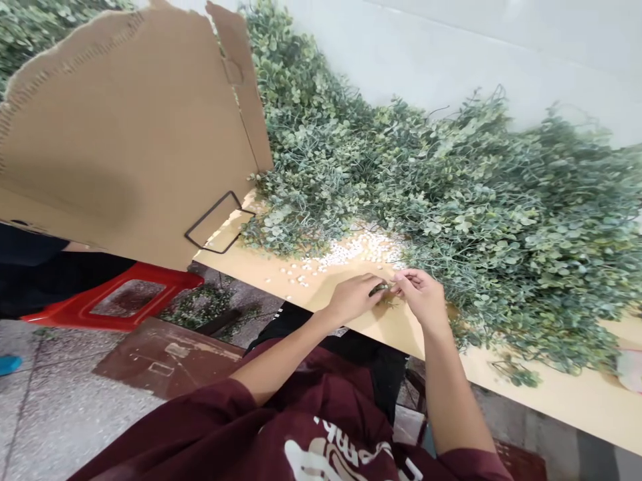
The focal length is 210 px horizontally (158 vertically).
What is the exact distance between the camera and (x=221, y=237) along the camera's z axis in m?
0.474

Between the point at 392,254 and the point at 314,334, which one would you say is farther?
the point at 392,254

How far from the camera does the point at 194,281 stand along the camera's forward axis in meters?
1.143

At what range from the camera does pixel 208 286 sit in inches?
45.16

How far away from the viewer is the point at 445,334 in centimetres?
31.9

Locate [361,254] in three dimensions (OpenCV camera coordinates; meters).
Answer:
(0.095, 0.042, 0.478)

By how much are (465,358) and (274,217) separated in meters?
0.502

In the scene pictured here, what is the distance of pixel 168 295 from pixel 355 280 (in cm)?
98.6

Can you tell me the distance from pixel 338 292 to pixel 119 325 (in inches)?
35.09

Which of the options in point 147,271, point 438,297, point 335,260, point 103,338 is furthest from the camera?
point 103,338

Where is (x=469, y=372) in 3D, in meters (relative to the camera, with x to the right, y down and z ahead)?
(0.279, 0.327, 0.380)

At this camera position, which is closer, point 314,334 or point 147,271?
point 314,334

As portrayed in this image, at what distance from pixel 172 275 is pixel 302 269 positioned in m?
0.766

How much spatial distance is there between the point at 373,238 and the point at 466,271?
208 millimetres

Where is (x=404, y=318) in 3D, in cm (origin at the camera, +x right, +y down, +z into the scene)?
(17.0, 21.0, 41.7)

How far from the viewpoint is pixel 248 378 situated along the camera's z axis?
31.8cm

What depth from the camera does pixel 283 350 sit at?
0.333 meters

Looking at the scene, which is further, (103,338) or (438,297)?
(103,338)

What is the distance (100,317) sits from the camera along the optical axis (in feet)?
2.465

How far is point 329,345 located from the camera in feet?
1.674

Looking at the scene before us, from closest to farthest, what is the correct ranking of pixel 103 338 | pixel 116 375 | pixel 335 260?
pixel 335 260 < pixel 116 375 < pixel 103 338

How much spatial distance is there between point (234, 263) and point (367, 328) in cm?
31.7

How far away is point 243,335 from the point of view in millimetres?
1052
